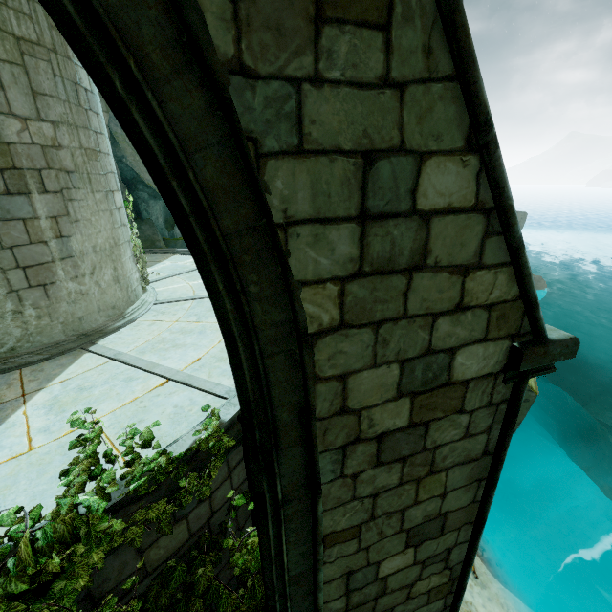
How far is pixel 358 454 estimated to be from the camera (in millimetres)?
2148

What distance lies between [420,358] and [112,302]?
23.1 feet

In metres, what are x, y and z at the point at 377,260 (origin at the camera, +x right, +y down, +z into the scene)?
(0.38, -0.24, 1.64)

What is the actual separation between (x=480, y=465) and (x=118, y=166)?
15963 mm

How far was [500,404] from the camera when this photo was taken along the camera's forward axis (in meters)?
2.47

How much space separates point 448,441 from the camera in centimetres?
243

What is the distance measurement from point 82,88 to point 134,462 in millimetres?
7051

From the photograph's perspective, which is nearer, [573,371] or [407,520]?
[407,520]

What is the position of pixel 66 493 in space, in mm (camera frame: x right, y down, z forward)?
(-2248, 1763, 2871)

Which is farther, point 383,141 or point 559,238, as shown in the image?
point 559,238

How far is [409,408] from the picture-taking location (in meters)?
2.15

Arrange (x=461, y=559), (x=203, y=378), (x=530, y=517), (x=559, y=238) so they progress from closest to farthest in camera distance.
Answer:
(x=461, y=559), (x=203, y=378), (x=530, y=517), (x=559, y=238)

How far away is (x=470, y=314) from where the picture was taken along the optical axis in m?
2.00

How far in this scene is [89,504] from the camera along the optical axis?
267 cm

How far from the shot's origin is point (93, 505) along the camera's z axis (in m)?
2.68

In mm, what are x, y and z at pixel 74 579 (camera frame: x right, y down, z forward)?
(-1967, 2316, 2596)

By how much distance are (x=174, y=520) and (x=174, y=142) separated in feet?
13.1

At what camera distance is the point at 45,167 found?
17.5ft

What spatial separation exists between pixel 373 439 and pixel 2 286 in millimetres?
6463

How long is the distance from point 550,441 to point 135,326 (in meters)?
14.8

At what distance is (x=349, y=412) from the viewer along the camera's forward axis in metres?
1.98

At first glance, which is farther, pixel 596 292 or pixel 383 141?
pixel 596 292

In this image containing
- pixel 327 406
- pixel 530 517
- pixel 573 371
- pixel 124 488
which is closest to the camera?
pixel 327 406
